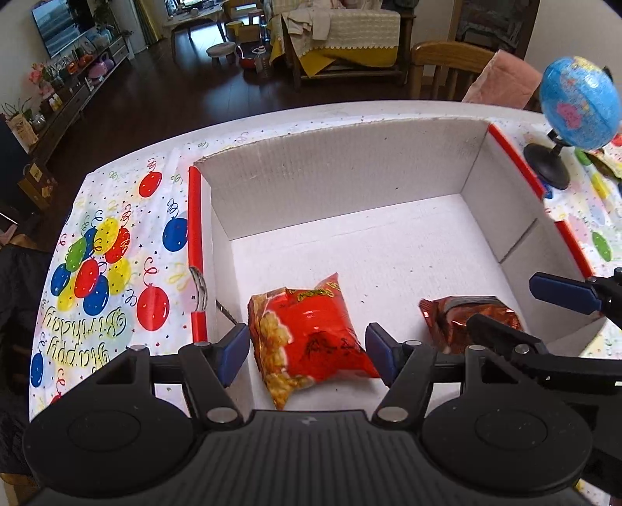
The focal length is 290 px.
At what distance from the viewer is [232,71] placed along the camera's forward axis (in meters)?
2.083

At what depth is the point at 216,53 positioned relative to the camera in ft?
6.831

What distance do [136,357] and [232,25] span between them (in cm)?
355.2

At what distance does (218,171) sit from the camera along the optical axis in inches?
8.76

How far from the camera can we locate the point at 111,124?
6.154ft

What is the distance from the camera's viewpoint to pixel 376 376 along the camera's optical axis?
189 millimetres

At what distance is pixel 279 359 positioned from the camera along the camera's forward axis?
0.606ft

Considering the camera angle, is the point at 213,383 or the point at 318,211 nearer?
the point at 213,383

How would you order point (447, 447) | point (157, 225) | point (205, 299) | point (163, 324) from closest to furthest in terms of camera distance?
point (447, 447), point (205, 299), point (163, 324), point (157, 225)

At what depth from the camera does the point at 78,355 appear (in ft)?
0.793

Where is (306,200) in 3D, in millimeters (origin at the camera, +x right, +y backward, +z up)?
(-2, -279, 57)

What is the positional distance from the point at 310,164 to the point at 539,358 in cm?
22.0

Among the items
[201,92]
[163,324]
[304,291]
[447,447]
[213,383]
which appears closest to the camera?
[447,447]

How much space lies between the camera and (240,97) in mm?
1823

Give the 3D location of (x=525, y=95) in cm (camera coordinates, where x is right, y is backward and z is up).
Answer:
(60.8, -54.7, 46.1)

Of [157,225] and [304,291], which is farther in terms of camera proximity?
[157,225]

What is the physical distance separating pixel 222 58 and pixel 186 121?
1120 millimetres

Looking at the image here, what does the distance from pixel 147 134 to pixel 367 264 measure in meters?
2.056

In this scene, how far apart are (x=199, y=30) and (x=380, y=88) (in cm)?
295.6

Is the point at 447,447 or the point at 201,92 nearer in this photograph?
the point at 447,447

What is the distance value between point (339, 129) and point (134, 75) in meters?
3.609

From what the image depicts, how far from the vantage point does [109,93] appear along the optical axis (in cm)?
226.7

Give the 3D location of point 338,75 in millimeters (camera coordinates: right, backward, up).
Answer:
(201, -1666, 1229)
